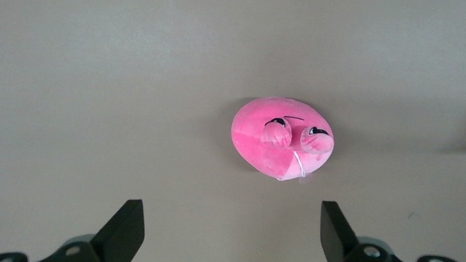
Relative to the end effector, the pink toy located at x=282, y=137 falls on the right.
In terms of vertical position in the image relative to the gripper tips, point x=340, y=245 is further down.
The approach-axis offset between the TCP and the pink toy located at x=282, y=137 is 11.4 in.
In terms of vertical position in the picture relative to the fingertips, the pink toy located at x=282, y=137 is further up.
